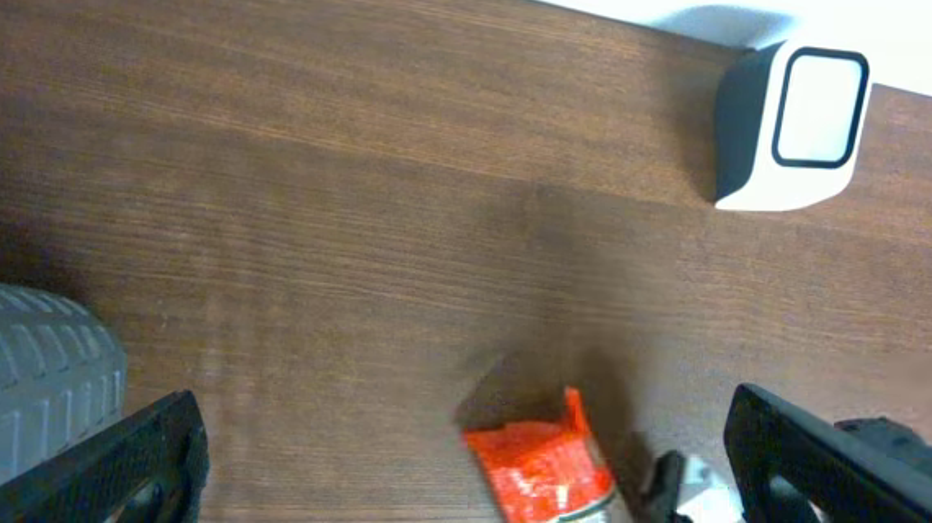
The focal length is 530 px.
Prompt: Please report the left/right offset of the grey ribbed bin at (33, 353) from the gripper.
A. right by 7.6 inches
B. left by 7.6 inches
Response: B

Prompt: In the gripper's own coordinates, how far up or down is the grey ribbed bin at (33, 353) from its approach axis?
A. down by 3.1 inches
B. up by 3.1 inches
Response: A

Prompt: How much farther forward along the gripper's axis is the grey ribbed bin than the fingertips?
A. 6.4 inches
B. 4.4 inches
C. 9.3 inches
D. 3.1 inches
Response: B

